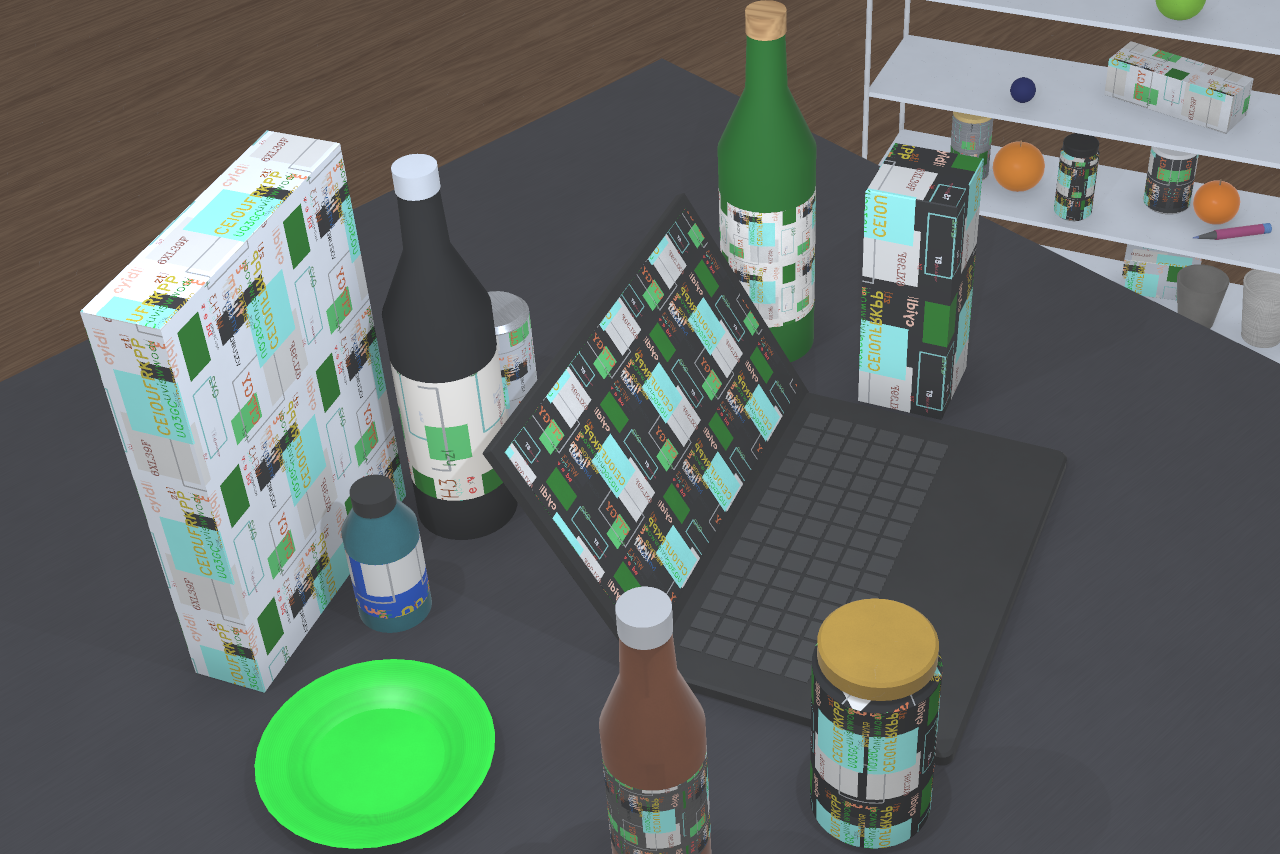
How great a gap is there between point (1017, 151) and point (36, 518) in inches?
76.55

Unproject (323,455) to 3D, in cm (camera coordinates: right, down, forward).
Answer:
(-21.8, 2.0, 122.0)

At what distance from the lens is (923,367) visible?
53.74 inches

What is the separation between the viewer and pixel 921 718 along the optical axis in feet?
3.327

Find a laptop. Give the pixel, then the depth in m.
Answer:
(761,488), 1.324 m

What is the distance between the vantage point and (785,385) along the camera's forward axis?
138.5 centimetres

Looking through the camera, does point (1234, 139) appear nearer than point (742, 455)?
No

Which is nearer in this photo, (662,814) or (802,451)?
(662,814)

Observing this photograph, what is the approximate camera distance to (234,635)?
1.180 meters

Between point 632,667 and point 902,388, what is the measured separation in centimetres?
51.3

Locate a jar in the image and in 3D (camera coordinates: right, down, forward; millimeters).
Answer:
[874,722], at (133, 168, 1005)

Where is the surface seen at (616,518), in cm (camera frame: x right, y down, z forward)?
(-1.6, 6.2, 119.9)

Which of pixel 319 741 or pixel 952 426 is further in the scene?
pixel 952 426

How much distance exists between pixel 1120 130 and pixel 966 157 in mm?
1517

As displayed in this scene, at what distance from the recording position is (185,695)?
3.981 feet

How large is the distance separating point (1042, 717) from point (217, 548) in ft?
1.787

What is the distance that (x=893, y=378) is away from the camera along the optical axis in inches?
54.49

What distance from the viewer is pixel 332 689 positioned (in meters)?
1.194

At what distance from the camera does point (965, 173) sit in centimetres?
129.5
